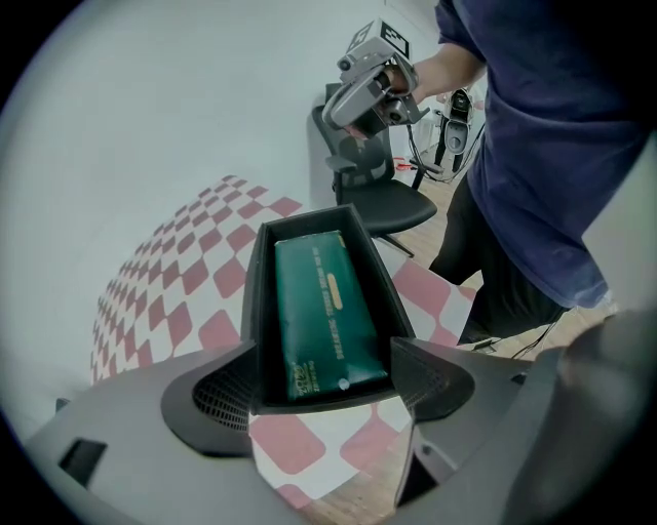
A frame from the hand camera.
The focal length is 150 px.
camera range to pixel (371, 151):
88.6 cm.
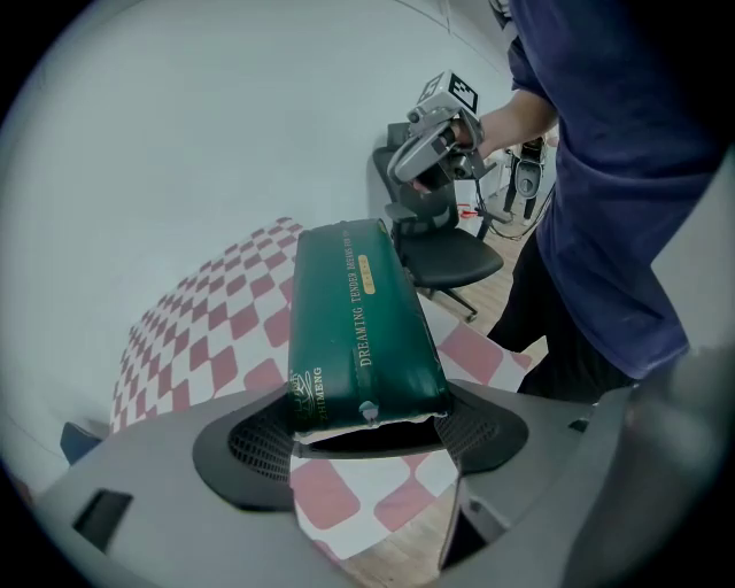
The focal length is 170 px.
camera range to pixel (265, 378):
24.2 cm.
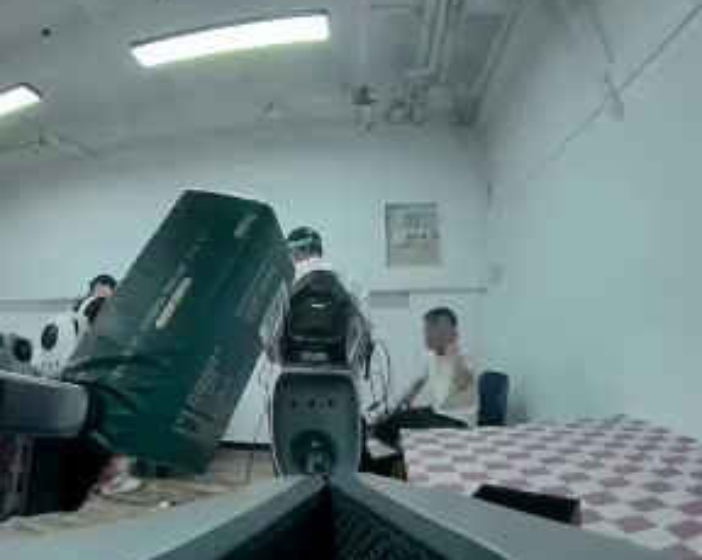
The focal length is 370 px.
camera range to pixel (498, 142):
283.8 cm.
